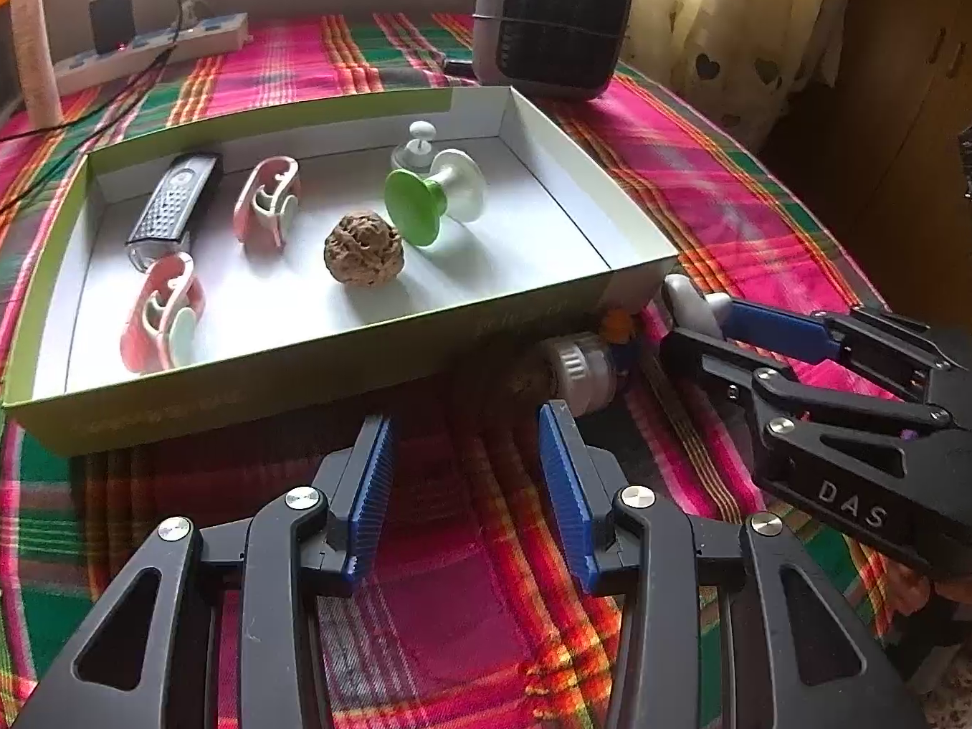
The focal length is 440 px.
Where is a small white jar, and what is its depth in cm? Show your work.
Location: (582, 368)
Edges: (576, 335), (587, 413)
Size in the image = sqrt((587 - 576)**2 + (413 - 335)**2) = 79 px
Physical size ~ 2.5 cm
Depth = focal length * physical size / size in the image = 440 * 2.5 / 79 = 13.9 cm
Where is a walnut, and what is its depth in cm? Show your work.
Location: (365, 258)
Edges: (323, 253), (403, 246)
Size in the image = sqrt((403 - 323)**2 + (253 - 246)**2) = 80 px
Physical size ~ 2.9 cm
Depth = focal length * physical size / size in the image = 440 * 2.9 / 80 = 15.9 cm
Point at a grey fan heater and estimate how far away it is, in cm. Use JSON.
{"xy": [551, 13], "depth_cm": 26.3}
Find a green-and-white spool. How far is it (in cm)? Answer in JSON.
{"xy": [433, 192], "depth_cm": 16.5}
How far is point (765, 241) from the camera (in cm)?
24.4
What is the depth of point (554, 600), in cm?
10.4
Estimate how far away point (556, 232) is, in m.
0.205
